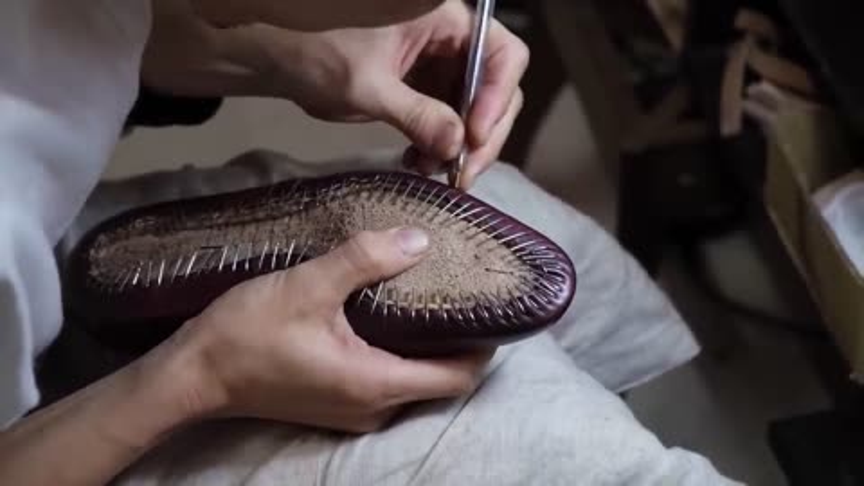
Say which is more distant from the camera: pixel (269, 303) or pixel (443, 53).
pixel (443, 53)
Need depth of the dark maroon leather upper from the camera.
approximately 110.3 cm
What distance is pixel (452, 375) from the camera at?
approximately 110.6 cm
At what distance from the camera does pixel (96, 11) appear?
approximately 110.1 cm
